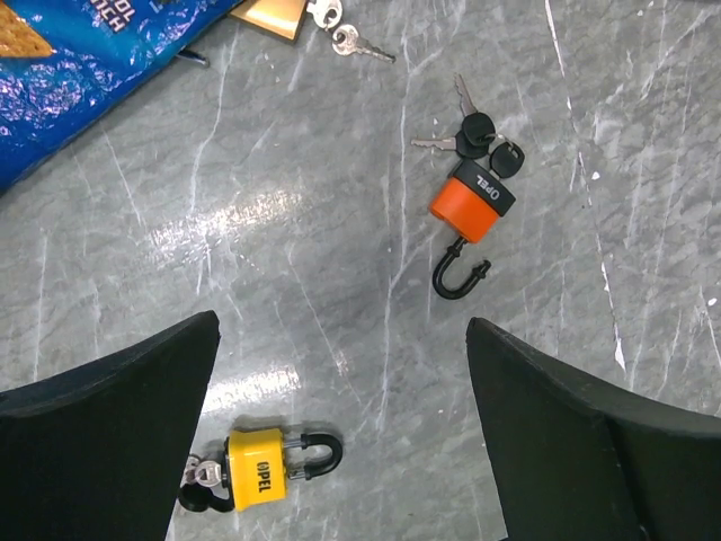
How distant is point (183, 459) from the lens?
0.402 feet

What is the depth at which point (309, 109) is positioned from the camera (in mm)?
296

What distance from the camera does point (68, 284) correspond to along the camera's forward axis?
0.941 feet

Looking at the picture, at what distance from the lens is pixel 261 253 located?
0.301 m

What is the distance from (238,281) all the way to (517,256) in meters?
0.201

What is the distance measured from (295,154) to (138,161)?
102 mm

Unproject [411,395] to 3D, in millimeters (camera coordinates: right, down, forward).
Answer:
(39, 89, 323)

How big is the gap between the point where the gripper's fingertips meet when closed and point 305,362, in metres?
0.171

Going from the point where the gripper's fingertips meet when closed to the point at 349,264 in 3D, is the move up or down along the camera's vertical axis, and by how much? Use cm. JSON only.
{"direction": "up", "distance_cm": 2.4}

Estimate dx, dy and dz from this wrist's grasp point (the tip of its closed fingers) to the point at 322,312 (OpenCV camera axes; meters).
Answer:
(-0.019, 0.010, 0.160)

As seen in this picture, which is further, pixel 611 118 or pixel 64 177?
pixel 611 118

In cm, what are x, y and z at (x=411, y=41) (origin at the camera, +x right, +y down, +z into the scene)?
(3.6, -15.9, 30.0)

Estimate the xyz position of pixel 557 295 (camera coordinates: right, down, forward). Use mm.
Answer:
(149, 17, 329)

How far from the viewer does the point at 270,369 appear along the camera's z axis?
12.14 inches

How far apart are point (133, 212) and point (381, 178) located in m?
0.167

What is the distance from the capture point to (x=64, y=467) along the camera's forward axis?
7.3 centimetres

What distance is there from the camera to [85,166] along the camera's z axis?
0.282 metres

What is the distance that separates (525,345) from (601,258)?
26.0 centimetres

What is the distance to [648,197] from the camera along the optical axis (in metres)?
0.331

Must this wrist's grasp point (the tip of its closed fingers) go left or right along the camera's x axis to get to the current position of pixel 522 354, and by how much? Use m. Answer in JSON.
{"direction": "right", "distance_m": 0.046}

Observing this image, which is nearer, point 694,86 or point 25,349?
point 25,349

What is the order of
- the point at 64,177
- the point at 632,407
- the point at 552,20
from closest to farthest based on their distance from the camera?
the point at 632,407, the point at 64,177, the point at 552,20

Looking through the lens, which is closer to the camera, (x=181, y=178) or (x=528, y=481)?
(x=528, y=481)

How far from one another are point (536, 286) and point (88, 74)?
0.322m

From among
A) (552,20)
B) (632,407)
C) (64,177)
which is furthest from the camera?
(552,20)

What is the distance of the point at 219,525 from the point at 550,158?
1.173 ft

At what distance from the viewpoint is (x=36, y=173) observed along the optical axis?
278 millimetres
